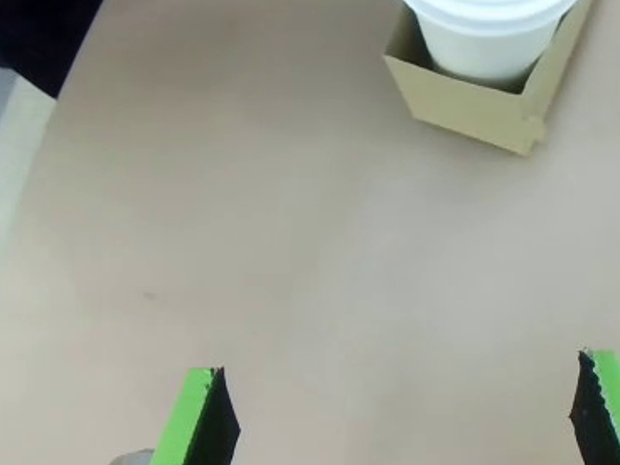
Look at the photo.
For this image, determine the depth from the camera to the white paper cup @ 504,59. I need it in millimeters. 294 millimetres
